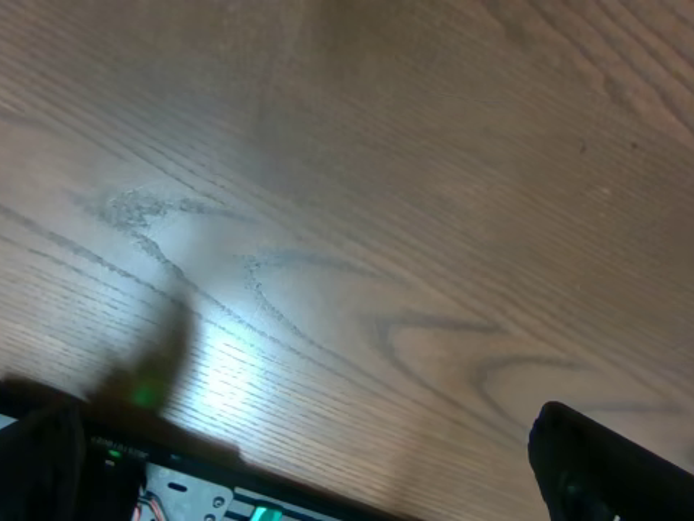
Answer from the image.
Straight-line distance, the surface at column 567, row 54 to the surface at column 438, row 146? Answer: 10.2 centimeters.
Distance from camera: which is greater, the surface at column 52, row 421 or the surface at column 428, row 314? Answer: The surface at column 428, row 314.
Looking at this photo, what's the depth of the surface at column 670, row 342? Answer: 41.9 centimeters.
In the actual world, the surface at column 52, row 421 is how far from the surface at column 599, row 194? Answer: 37.8 centimeters.
The surface at column 5, row 148 closer than the surface at column 599, row 194? (yes/no) Answer: Yes.
Depth to the surface at column 567, row 54, please. Answer: 32.6 centimeters.
